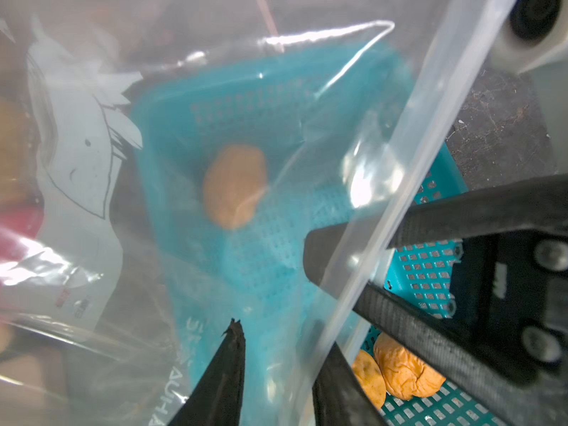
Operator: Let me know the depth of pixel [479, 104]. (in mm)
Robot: Close to 388 mm.
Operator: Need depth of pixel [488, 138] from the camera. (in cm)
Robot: 37.7 cm, roughly.
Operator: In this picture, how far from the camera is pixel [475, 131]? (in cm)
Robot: 37.6 cm from the camera.
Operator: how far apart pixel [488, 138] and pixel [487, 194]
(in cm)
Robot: Around 41.5 cm.
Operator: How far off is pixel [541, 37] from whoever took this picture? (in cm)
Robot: Close to 7.9 cm.
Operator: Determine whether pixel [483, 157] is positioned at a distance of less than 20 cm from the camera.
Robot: nope
